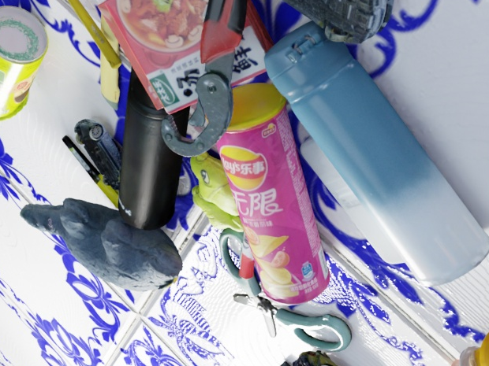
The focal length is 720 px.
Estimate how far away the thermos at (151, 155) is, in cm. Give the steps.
Opposite edges: (140, 81), (125, 220)
Actual size across the view ~ 15.0 cm
Size in pixels = sqrt((140 - 125)**2 + (220 - 81)**2) = 140 px
Distance = focal length * actual size / size in pixels = 720 * 15.0 / 140 = 77.1 cm
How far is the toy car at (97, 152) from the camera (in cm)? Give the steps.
Opposite edges: (76, 124), (119, 187)
Actual size across the view ~ 9.5 cm
Size in pixels = sqrt((119 - 76)**2 + (187 - 124)**2) = 76 px
Distance = focal length * actual size / size in pixels = 720 * 9.5 / 76 = 90.0 cm
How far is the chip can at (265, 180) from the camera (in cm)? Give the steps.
Opposite edges: (241, 85), (297, 303)
Actual size across the view ~ 21.0 cm
Size in pixels = sqrt((297 - 241)**2 + (303 - 85)**2) = 225 px
Distance = focal length * actual size / size in pixels = 720 * 21.0 / 225 = 67.2 cm
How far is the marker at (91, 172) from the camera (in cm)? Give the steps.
Opposite edges: (63, 136), (118, 202)
Actual size across the view ~ 11.5 cm
Size in pixels = sqrt((118 - 63)**2 + (202 - 136)**2) = 86 px
Distance = focal length * actual size / size in pixels = 720 * 11.5 / 86 = 96.3 cm
